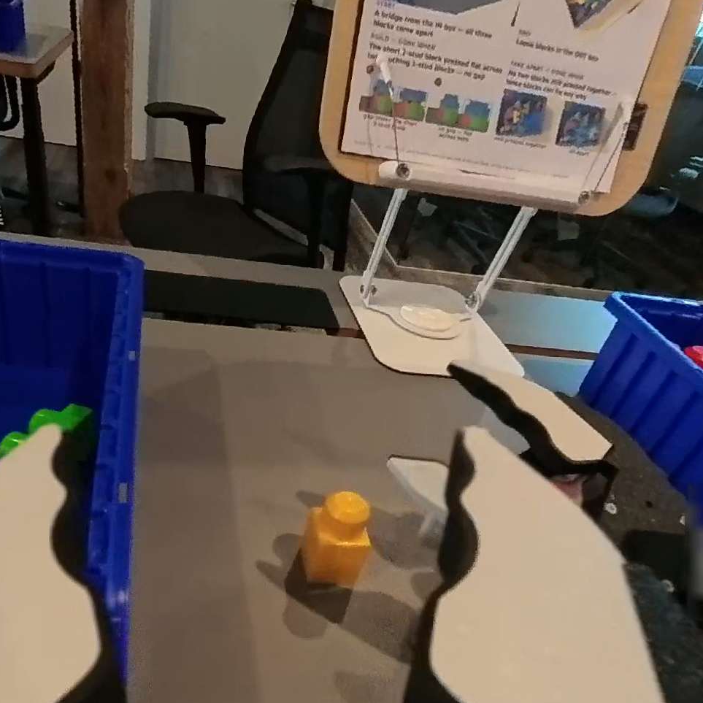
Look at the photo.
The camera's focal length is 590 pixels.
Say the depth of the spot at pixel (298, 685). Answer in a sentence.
The spot at pixel (298, 685) lies at roughly 28.5 centimetres from the camera.
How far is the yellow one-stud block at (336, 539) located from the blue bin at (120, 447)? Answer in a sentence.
A string stretched from the yellow one-stud block at (336, 539) to the blue bin at (120, 447) would measure 14.0 centimetres.
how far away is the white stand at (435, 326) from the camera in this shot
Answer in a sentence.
The distance from the camera to the white stand at (435, 326) is 70.4 centimetres.
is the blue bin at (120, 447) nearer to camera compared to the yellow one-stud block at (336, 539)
yes
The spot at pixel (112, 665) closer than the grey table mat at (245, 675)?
yes
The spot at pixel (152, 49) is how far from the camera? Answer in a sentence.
Looking through the camera, the spot at pixel (152, 49) is about 353.9 centimetres away.
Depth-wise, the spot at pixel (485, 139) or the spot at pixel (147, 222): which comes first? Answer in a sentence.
Of the spot at pixel (485, 139) and the spot at pixel (147, 222), the camera is closer to the spot at pixel (485, 139).
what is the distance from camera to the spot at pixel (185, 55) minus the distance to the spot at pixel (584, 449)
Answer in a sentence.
Along the optical axis, the spot at pixel (185, 55) is offset behind the spot at pixel (584, 449) by 332.2 centimetres.
